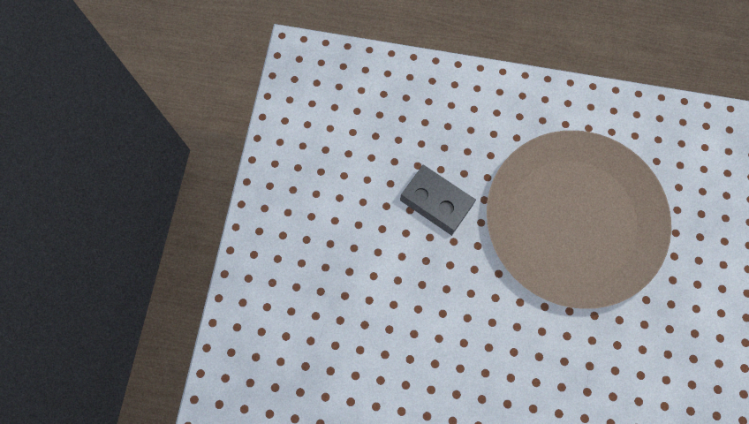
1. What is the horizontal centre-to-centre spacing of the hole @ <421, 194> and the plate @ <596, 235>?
174 millimetres
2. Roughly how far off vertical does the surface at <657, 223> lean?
53 deg
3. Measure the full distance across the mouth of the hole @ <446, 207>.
17 millimetres
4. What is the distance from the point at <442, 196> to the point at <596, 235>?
180 millimetres
